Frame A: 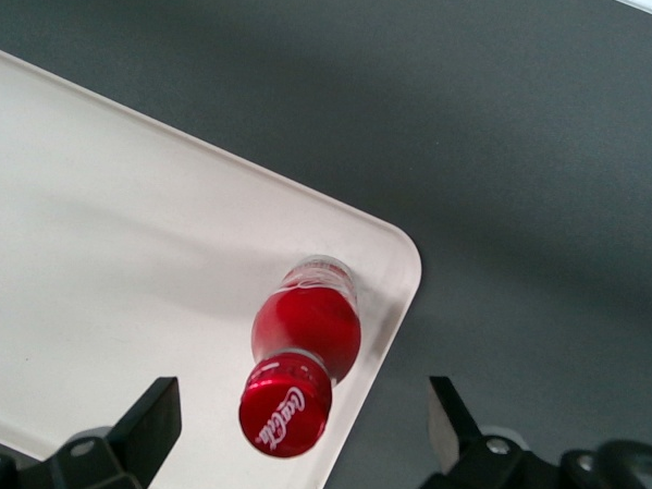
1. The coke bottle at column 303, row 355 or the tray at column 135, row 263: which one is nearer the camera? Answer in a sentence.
Comparing the coke bottle at column 303, row 355 and the tray at column 135, row 263, the smaller distance from the camera belongs to the coke bottle.
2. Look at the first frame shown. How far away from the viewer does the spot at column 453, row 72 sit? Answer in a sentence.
Seen from the camera, the spot at column 453, row 72 lies at a depth of 293 mm.
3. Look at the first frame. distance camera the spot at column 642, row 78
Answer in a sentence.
The camera sees the spot at column 642, row 78 at a depth of 290 mm.
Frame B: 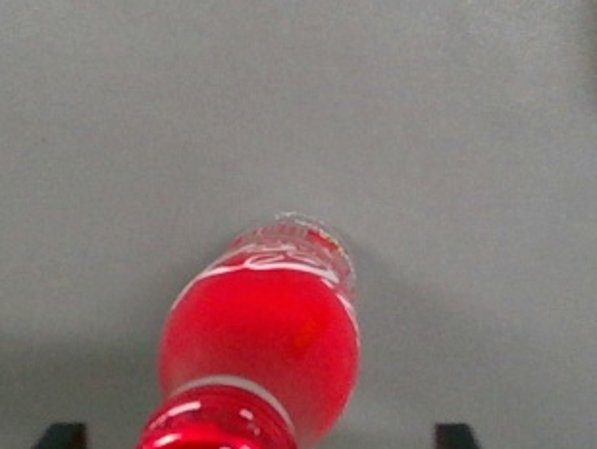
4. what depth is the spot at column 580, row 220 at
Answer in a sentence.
The camera is separated from the spot at column 580, row 220 by 295 mm.
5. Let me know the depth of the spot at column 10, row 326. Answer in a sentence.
The spot at column 10, row 326 appears at a camera distance of 310 mm.
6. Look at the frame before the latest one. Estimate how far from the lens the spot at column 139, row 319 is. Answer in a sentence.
The distance between the lens and the spot at column 139, row 319 is 312 mm.
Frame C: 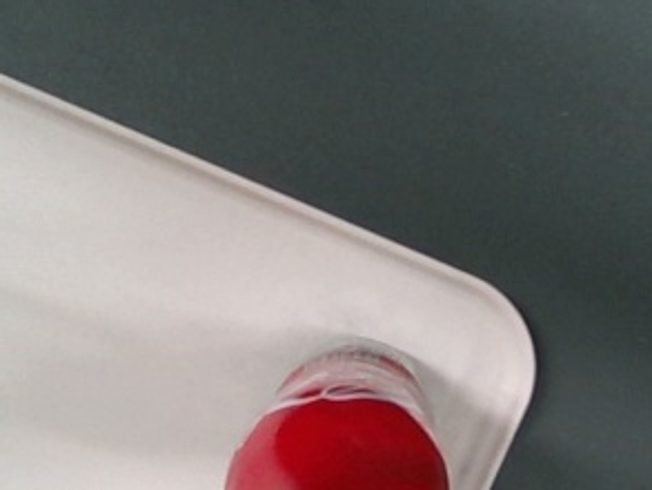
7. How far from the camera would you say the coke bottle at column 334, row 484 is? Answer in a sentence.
The photo places the coke bottle at column 334, row 484 at a depth of 169 mm.
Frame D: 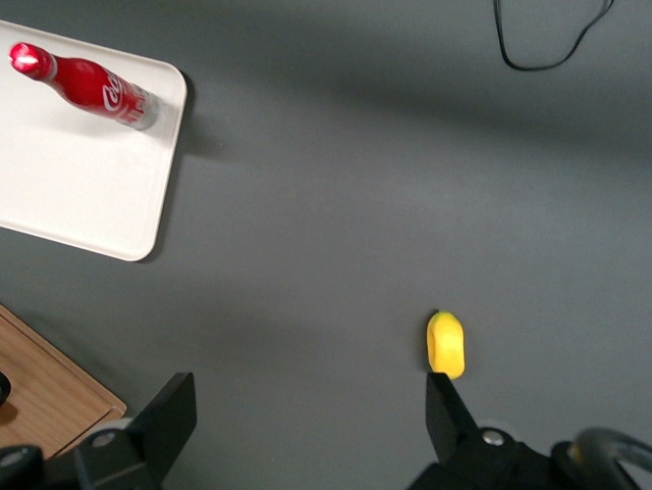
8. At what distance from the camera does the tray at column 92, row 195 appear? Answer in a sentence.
The camera sees the tray at column 92, row 195 at a depth of 534 mm.
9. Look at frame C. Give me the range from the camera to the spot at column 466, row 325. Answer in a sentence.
Relative to the camera, the spot at column 466, row 325 sits at a depth of 307 mm.
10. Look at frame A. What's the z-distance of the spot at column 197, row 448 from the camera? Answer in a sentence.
As far as I can tell, the spot at column 197, row 448 is 319 mm from the camera.
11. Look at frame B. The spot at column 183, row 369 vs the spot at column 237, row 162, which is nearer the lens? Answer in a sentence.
Weighing the spot at column 183, row 369 against the spot at column 237, row 162 for camera distance, the nearer is the spot at column 183, row 369.
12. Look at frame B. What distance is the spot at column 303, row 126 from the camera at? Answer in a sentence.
The camera sees the spot at column 303, row 126 at a depth of 295 mm.
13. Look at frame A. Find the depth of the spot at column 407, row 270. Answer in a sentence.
As far as I can tell, the spot at column 407, row 270 is 302 mm from the camera.
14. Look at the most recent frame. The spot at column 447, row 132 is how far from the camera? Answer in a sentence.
The distance from the camera to the spot at column 447, row 132 comes out to 508 mm.
